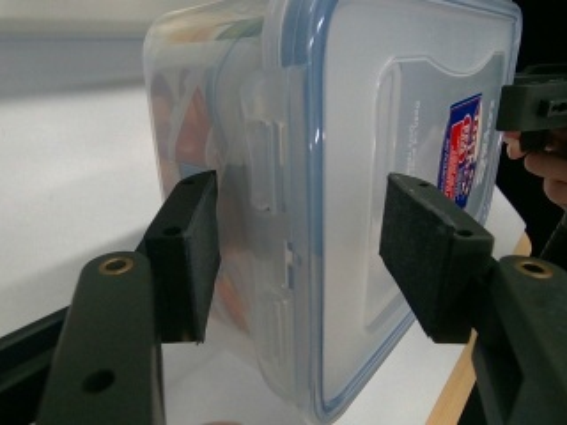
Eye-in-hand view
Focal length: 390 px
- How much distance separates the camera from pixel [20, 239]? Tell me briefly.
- In this image, the depth of pixel [20, 239] is roughly 15.2 cm.
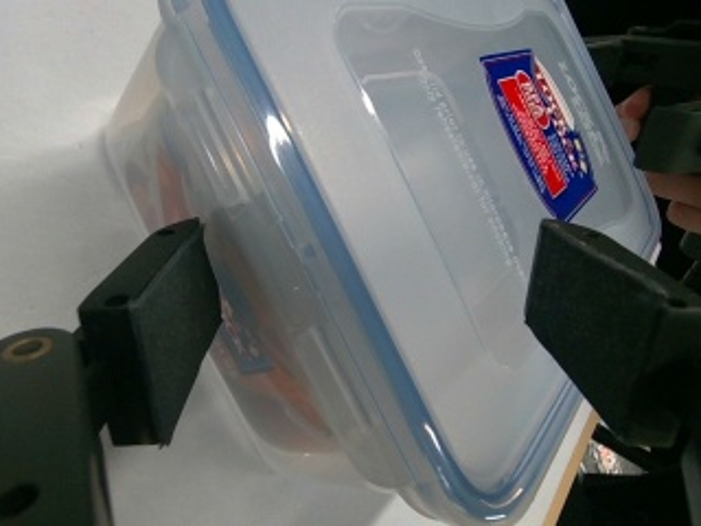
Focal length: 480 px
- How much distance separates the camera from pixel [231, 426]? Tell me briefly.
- In this image, the depth of pixel [231, 426] is roughly 12.6 cm.
